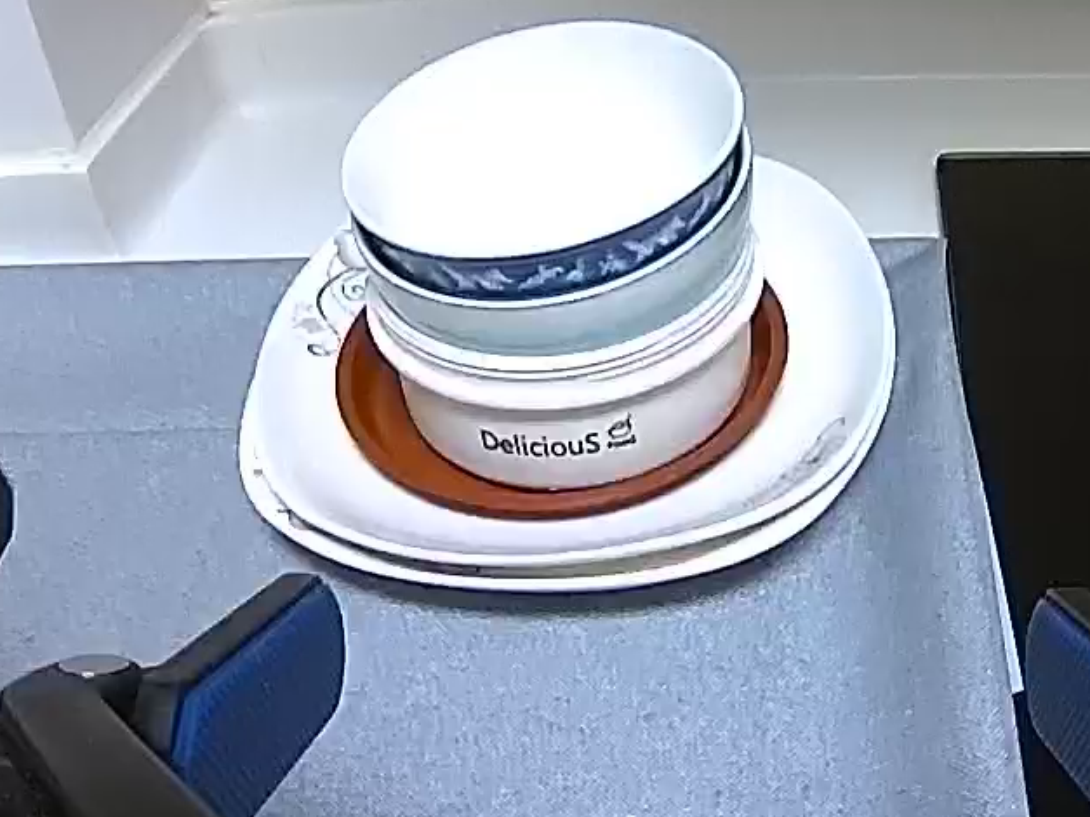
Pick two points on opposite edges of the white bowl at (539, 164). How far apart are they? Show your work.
True size ≈ 11.6 cm
Edge pixels: (343, 187), (745, 137)
Size in the image = sqrt((745 - 343)^2 + (187 - 137)^2) = 405 px
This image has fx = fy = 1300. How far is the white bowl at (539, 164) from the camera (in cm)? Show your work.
Depth = focal length * true size / size in the image = 1300 * 11.6 / 405 = 37.2 cm
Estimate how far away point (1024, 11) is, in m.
0.578
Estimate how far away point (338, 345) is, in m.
0.437
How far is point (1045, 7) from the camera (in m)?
0.577
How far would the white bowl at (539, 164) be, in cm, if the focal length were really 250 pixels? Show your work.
Depth = focal length * true size / size in the image = 250 * 11.6 / 405 = 7.2 cm
